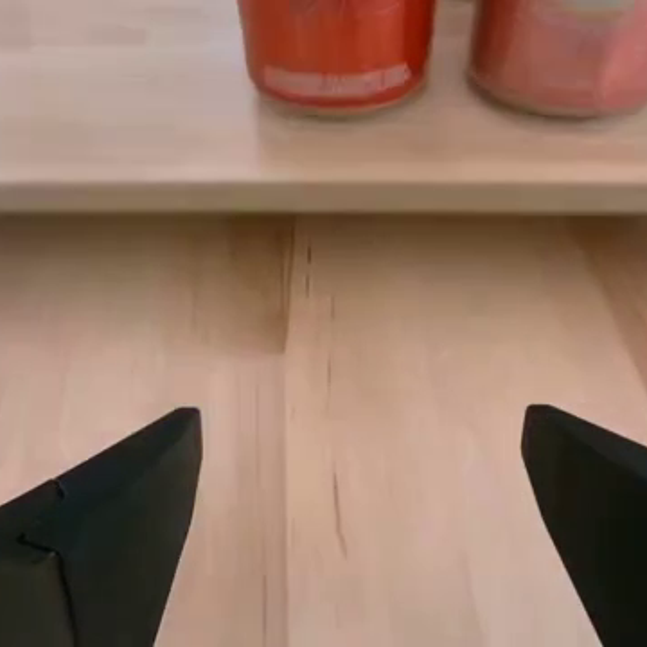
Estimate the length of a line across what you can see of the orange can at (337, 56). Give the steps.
Actual size ≈ 5.8 cm
Endpoints: (247, 56), (426, 56)
Apparent size = 426 − 247 = 179 px
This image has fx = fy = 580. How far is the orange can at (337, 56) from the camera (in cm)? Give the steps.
Depth = focal length × actual size ÷ apparent size = 580 × 5.8 ÷ 179 = 18.8 cm
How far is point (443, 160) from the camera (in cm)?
18.4
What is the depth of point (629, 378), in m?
0.178
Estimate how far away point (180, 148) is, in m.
0.195
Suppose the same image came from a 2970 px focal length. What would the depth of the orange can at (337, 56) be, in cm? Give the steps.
Depth = focal length × actual size ÷ apparent size = 2970 × 5.8 ÷ 179 = 96.2 cm
